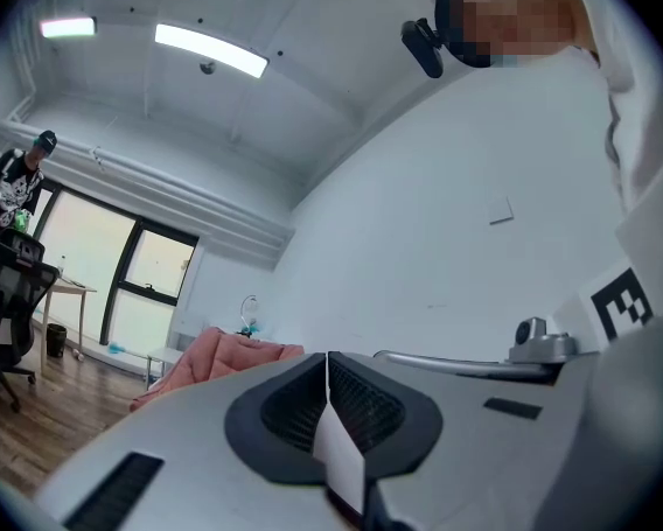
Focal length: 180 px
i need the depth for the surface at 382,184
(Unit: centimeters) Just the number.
104.5
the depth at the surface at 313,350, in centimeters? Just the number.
106.6
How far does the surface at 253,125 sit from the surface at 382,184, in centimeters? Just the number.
211.1
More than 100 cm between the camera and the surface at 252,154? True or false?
true
